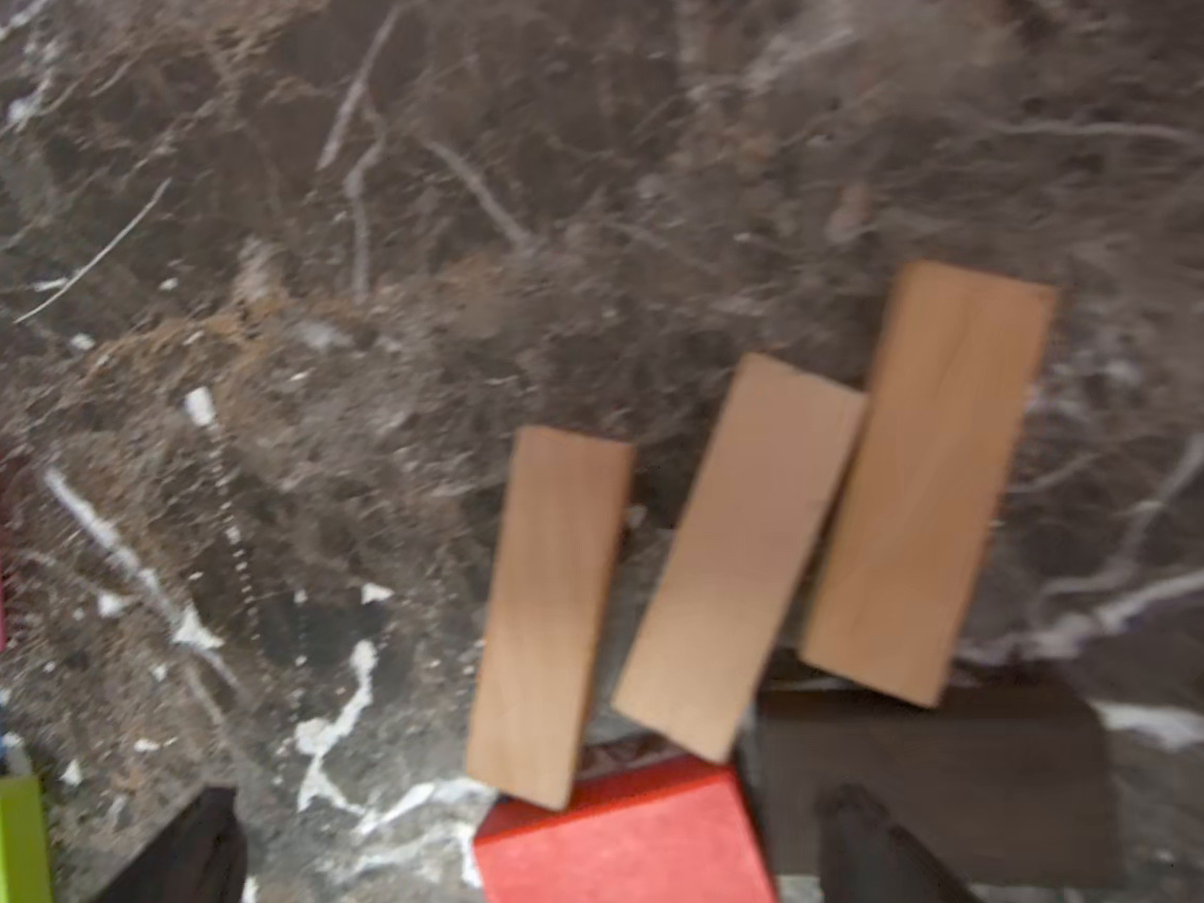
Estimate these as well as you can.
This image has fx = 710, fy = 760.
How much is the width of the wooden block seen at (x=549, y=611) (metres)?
Approximately 0.025 metres
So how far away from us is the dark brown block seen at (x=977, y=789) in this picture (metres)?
Approximately 0.129 metres
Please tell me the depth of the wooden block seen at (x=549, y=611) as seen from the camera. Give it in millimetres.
Approximately 153 millimetres
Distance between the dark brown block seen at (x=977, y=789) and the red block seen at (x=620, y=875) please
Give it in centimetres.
Approximately 7.0 centimetres
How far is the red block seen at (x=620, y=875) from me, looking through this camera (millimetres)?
Approximately 148 millimetres
